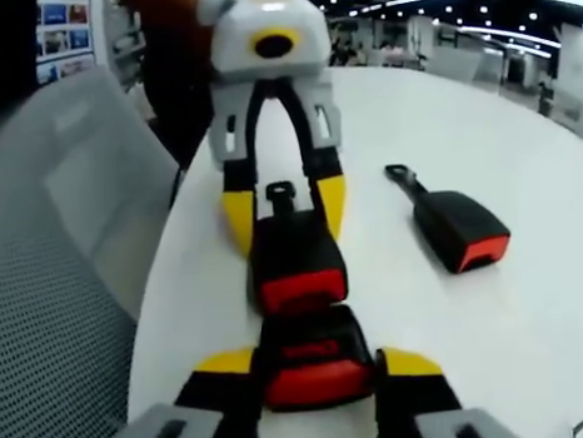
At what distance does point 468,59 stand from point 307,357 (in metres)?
1.589

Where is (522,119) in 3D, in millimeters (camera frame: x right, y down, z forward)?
(665, -313, 514)

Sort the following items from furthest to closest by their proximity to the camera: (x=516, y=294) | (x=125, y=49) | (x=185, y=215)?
(x=125, y=49), (x=185, y=215), (x=516, y=294)

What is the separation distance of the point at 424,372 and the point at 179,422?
82 mm

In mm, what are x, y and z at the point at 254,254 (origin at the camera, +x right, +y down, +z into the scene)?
(-21, 20, 147)

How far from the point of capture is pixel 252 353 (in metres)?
0.099

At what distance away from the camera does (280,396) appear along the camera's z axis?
0.090 m

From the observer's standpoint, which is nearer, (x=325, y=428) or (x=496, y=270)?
(x=325, y=428)

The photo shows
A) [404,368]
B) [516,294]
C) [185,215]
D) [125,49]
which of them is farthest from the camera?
[125,49]

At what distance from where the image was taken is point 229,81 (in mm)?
163

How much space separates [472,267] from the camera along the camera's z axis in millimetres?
144

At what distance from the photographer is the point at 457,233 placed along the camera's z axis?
14.1 cm

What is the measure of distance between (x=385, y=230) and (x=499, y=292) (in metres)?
0.098

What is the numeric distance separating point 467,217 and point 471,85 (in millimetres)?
1312

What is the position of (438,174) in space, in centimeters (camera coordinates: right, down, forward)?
(16.2, -5.2, 25.9)

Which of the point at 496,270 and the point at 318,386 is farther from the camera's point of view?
the point at 496,270

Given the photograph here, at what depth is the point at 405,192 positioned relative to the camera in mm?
231

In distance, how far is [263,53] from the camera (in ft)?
0.444

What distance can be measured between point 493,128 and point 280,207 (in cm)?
50.7

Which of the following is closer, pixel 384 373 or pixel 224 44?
pixel 384 373

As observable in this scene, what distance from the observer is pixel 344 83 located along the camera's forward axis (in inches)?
32.29

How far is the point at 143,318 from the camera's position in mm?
148

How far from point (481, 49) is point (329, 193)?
19.570 feet
